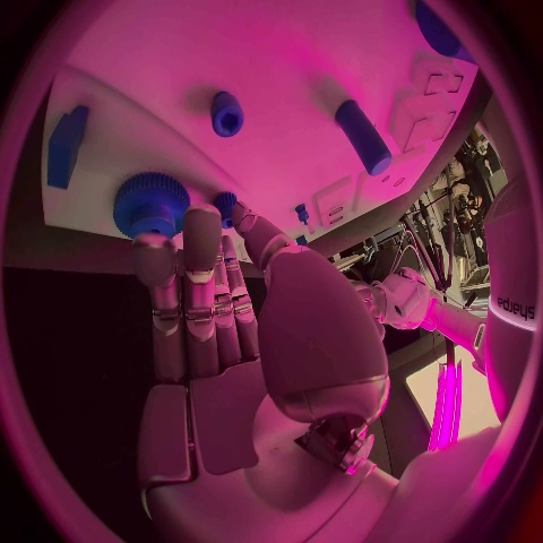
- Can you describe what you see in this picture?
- Under pink light, a jointed robotic hand reaches towards a pale panel holding several blue parts, with another robotic arm and cluttered equipment in the background.
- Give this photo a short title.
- Robot Hand Reaching for Blue Parts
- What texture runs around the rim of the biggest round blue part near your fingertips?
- Fine ridges or teeth
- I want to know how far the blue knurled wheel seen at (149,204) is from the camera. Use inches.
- 3.0 in
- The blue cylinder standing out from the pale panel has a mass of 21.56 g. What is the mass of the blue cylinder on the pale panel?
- The blue cylinder has a mass of 21.56 g.
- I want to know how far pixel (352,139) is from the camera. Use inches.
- 3.1 in
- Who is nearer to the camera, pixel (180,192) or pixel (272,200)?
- pixel (180,192)
